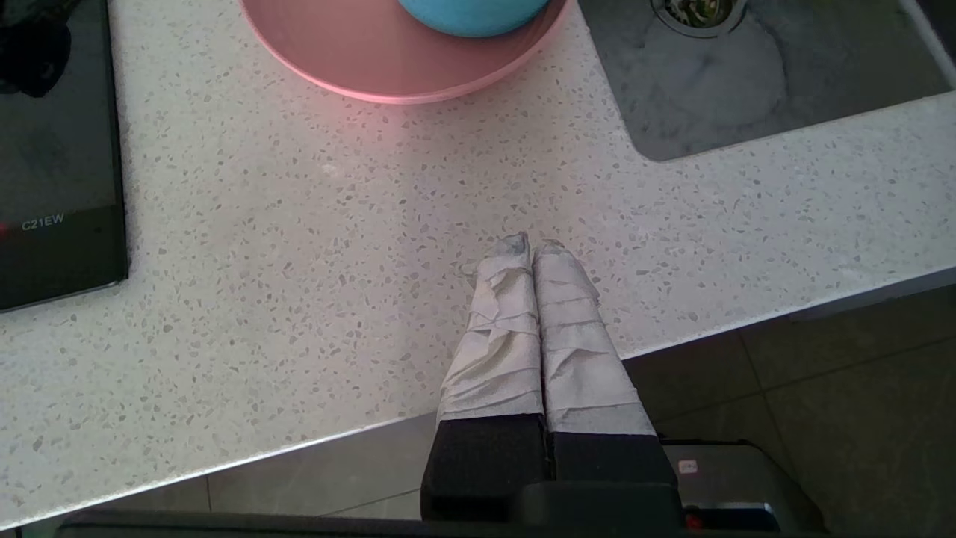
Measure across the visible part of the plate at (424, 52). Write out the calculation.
True size: about 14.7 cm
Opposite edges: (270, 52), (536, 52)
Size in the image = 536 - 270 = 266 px
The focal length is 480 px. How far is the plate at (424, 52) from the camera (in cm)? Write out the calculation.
Depth = focal length * true size / size in the image = 480 * 14.7 / 266 = 26.5 cm
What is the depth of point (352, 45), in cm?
29.6
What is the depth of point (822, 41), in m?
0.29
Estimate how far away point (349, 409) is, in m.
0.25
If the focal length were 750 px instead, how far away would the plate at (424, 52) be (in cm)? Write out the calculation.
Depth = focal length * true size / size in the image = 750 * 14.7 / 266 = 41.4 cm
